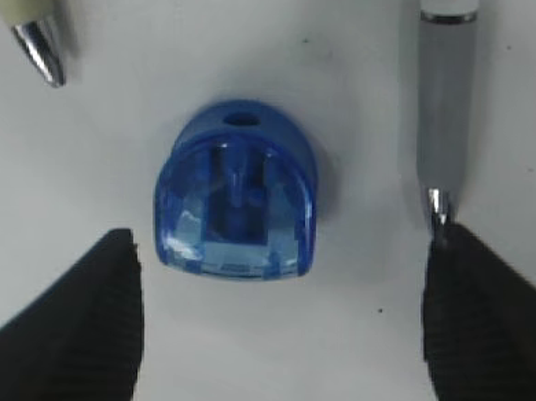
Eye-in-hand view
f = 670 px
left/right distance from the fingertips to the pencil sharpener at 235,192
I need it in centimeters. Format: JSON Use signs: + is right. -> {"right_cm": -0.9}
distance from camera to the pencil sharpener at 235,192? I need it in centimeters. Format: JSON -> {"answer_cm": 14.7}
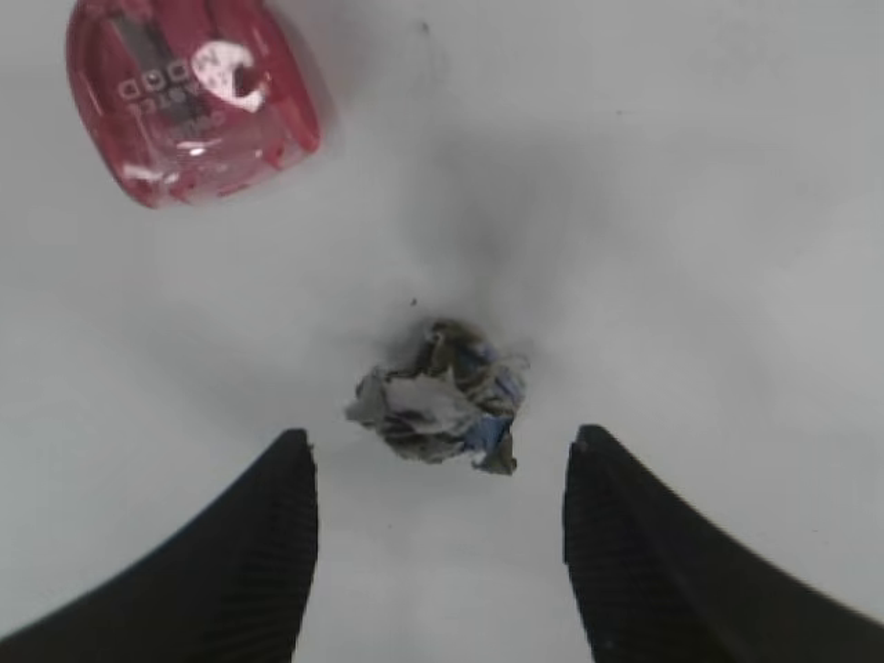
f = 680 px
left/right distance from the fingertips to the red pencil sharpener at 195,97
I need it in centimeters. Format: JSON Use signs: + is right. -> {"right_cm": -4.1}
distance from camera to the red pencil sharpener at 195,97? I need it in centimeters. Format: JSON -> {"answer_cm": 11.7}
